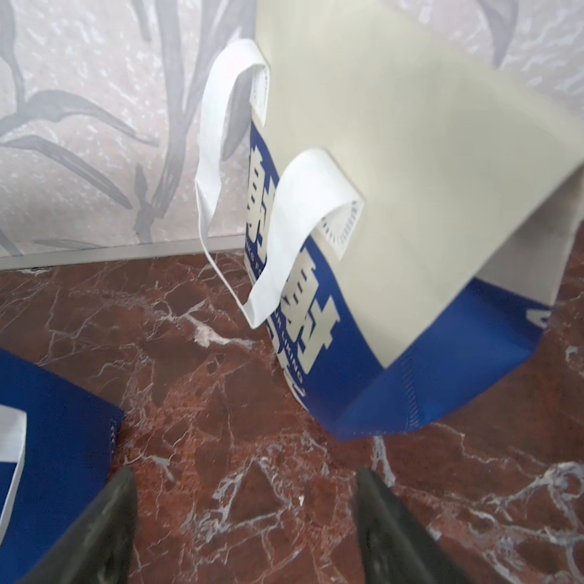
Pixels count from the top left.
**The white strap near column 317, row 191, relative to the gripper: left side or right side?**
right

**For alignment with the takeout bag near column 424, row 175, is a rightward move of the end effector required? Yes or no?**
Yes

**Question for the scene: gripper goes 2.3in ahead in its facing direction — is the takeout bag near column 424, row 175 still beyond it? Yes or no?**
No

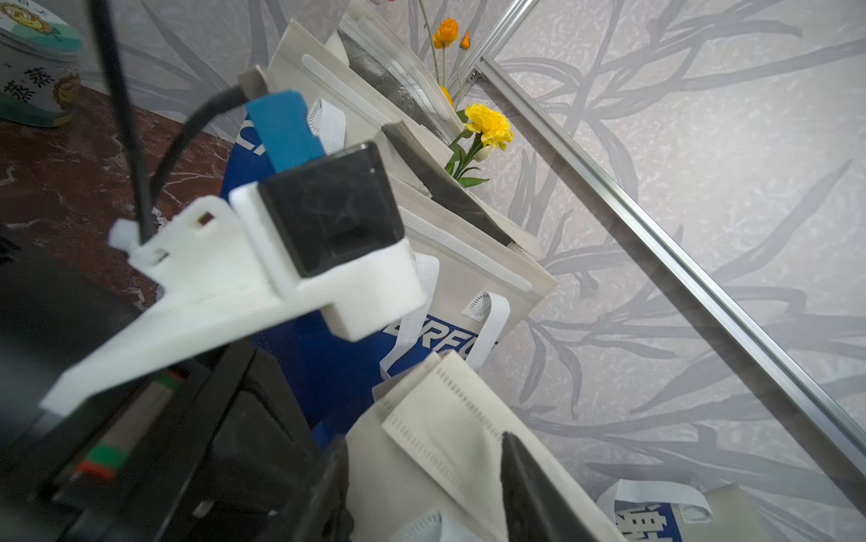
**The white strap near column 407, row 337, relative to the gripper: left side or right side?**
left

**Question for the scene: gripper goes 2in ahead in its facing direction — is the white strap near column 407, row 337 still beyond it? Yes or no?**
Yes

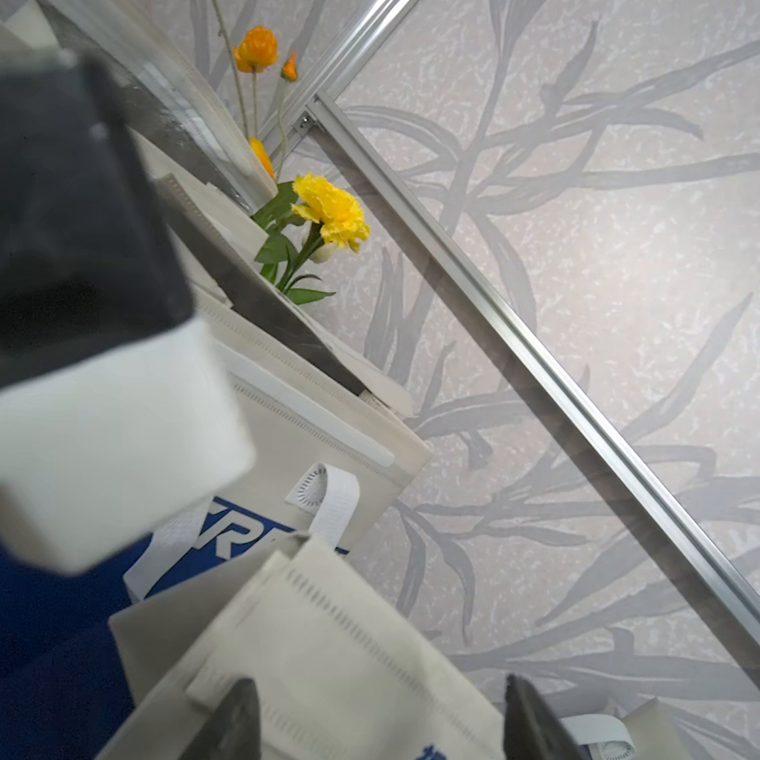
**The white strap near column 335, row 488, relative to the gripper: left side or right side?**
left

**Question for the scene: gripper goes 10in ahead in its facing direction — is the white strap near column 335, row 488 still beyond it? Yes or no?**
No

